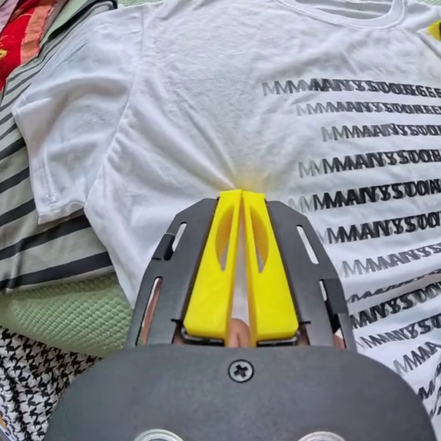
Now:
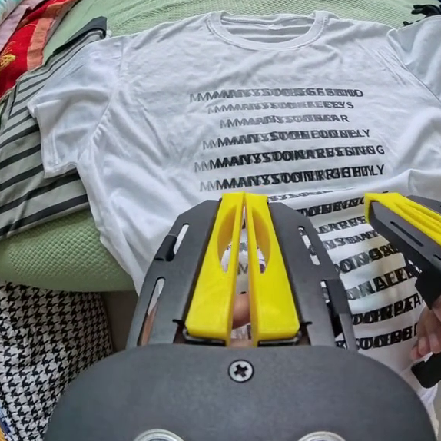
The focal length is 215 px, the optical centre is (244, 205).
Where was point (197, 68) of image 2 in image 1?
[265, 44]
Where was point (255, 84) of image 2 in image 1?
[354, 72]
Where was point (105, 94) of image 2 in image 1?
[122, 83]
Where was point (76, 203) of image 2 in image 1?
[94, 266]
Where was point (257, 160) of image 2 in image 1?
[386, 197]
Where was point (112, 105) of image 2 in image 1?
[135, 101]
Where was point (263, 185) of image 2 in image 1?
[395, 234]
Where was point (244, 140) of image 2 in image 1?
[363, 162]
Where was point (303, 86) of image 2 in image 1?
[411, 82]
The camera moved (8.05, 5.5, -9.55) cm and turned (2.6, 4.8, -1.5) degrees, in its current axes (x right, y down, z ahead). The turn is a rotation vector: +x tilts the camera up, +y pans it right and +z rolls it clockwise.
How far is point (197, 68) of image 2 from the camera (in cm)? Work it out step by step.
In image 1: (265, 44)
Lens distortion: too large to triangulate
Depth by eye ≈ 28.3 cm
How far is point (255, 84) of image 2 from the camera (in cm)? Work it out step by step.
In image 1: (354, 72)
Lens distortion: too large to triangulate
Depth by eye ≈ 27.8 cm
